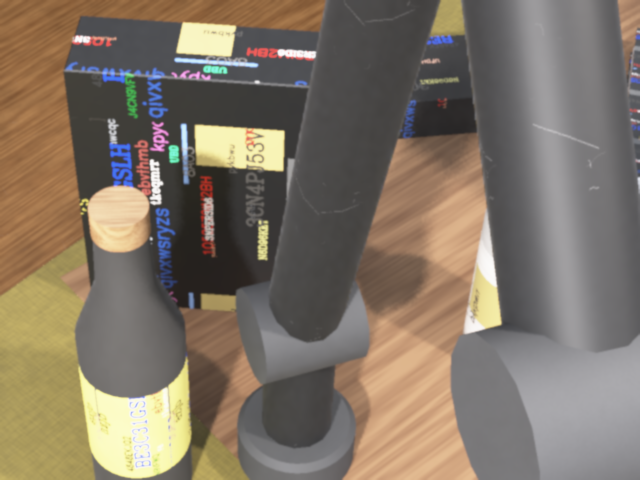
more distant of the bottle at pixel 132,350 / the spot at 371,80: the bottle at pixel 132,350
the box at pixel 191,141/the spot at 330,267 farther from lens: the box at pixel 191,141
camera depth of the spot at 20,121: 85.3 in
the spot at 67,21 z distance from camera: 93.1 in
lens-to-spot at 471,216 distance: 38.6 in
